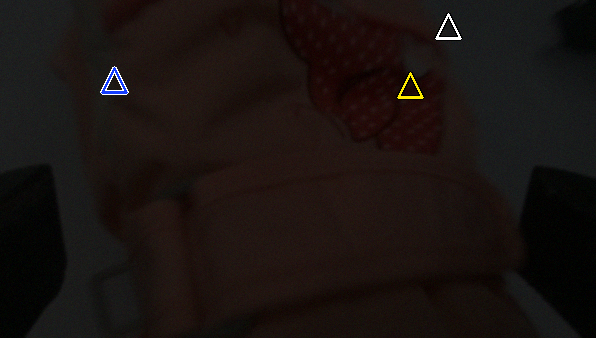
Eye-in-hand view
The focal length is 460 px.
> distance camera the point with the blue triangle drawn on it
Roughly 96mm
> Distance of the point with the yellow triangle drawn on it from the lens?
Roughly 112mm
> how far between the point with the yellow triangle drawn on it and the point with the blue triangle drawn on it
Roughly 68mm
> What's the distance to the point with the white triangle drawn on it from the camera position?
Roughly 199mm
